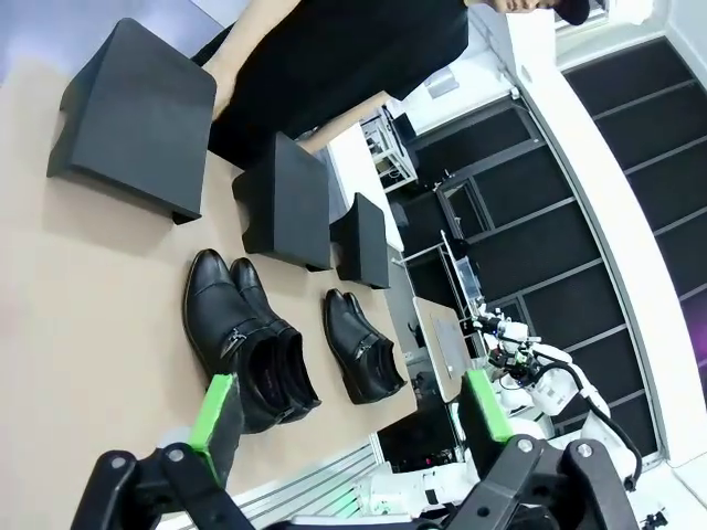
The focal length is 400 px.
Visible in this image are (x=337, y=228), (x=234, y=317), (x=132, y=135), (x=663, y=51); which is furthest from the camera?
(x=663, y=51)

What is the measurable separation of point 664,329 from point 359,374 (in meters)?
4.219

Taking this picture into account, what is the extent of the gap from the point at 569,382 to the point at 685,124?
4694 millimetres

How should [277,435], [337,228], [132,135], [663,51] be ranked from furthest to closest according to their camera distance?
[663,51]
[337,228]
[277,435]
[132,135]

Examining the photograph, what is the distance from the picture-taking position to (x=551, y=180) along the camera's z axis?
445.5 cm

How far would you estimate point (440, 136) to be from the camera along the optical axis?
531.3 cm

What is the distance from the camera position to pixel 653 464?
10.592ft

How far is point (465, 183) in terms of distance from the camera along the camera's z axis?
504.6 cm

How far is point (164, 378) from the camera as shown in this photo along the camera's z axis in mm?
442

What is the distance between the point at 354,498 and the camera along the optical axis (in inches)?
36.42

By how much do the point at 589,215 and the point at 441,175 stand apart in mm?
2042

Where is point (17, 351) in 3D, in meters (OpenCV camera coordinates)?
(-0.318, 0.077, 0.278)

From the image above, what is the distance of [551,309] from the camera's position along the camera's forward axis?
4.251 metres

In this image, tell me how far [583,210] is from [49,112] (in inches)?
195.48

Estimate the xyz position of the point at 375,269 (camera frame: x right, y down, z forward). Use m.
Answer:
(0.061, -0.003, 1.108)

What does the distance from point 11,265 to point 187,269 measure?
0.895ft

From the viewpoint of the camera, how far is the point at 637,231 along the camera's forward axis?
366.3 cm

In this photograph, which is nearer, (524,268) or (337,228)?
(337,228)

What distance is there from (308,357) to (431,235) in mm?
4583

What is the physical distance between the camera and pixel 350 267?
1046mm

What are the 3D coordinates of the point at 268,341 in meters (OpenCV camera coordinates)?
(-0.112, 0.094, 0.519)

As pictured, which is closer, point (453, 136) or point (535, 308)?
point (535, 308)
